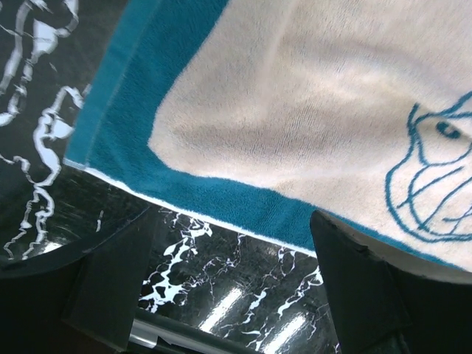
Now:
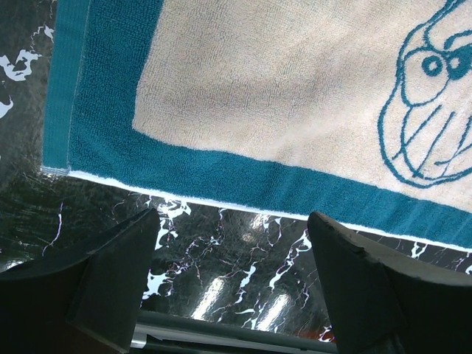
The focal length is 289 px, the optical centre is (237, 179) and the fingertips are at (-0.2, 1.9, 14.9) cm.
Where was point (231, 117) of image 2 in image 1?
[235, 159]
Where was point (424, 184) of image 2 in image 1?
[429, 238]
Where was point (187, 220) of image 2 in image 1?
[208, 241]
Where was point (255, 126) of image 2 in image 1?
[259, 169]
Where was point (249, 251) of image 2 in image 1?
[262, 277]
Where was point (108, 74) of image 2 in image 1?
[139, 95]
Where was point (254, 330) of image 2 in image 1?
[257, 351]
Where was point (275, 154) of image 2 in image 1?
[275, 184]
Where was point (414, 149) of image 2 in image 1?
[422, 201]
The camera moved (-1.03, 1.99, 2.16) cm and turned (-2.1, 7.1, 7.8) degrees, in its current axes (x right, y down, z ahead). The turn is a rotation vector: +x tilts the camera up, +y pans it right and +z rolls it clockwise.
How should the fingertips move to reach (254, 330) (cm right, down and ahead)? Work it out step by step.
Same point in image 1: (257, 351)
Lens distortion: small, but the shift is too small to rely on once the turn is undone
Depth by eye ~ 33.9 cm
Right of the camera = (x - centre x) * depth / focal length = (254 - 237) * 33.9 / 289 = 2.0 cm
Down from the camera = (y - centre y) * depth / focal length = (330 - 179) * 33.9 / 289 = 17.7 cm
Offset = (right, down, depth) - fingertips = (2.0, 17.7, 33.9) - (-0.2, 1.9, 14.9) = (2.2, 15.8, 19.0) cm
Between the fingers? no
